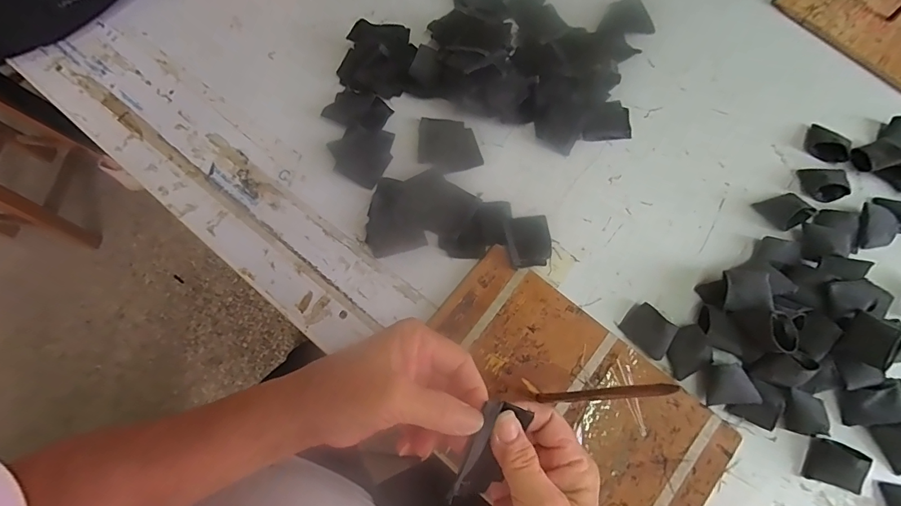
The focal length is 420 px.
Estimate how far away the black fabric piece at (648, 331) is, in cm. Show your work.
Edge pixels: (627, 312), (669, 346)
Real size: about 5.1 cm
Size in the image = sqrt((669 - 627)^2 + (346 - 312)^2) = 54 px
Depth = focal length * real size / size in the image = 420 * 5.1 / 54 = 39.7 cm
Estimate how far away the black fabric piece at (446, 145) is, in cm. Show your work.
Edge pixels: (417, 158), (483, 159)
Real size: about 7.1 cm
Size in the image = sqrt((483 - 417)^2 + (159 - 158)^2) = 66 px
Depth = focal length * real size / size in the image = 420 * 7.1 / 66 = 45.2 cm
